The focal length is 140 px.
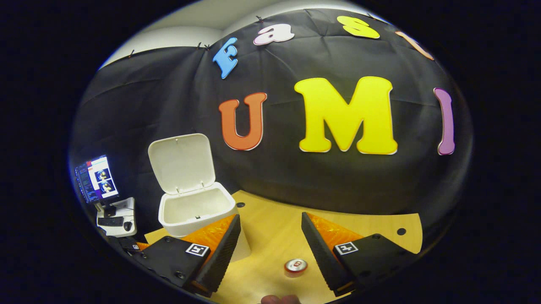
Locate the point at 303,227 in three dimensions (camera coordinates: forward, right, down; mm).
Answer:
(132, 37, 93)

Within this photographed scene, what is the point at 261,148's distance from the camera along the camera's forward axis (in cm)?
55.8

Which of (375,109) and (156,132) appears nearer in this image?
(375,109)

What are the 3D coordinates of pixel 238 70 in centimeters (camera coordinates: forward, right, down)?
(51.4, -15.9, -47.2)

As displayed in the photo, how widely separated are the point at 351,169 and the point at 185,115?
91.7 centimetres

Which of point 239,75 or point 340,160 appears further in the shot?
point 239,75

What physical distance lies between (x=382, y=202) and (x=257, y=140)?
59.8cm

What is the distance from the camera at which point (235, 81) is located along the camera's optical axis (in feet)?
1.750

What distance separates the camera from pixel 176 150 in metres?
0.324

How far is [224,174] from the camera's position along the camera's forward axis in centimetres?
70.1

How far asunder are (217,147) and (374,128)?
0.694 meters

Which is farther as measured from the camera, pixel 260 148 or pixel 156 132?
pixel 156 132

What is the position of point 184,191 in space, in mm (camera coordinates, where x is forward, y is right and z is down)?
(365, -283, 131)

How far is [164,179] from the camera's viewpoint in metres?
0.319

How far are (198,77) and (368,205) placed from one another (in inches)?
46.27

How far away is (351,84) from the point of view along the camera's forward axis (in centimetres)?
31.9

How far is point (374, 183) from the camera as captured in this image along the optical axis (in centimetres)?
36.4

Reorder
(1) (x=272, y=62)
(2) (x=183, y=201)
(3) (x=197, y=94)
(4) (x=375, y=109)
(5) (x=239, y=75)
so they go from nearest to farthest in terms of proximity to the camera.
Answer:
(4) (x=375, y=109)
(2) (x=183, y=201)
(1) (x=272, y=62)
(5) (x=239, y=75)
(3) (x=197, y=94)

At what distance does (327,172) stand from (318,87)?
33.6 centimetres

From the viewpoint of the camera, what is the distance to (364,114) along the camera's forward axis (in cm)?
32.3

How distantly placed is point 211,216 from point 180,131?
28.09 inches

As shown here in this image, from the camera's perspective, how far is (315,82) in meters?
0.376

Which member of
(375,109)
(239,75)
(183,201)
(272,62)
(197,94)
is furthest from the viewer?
(197,94)
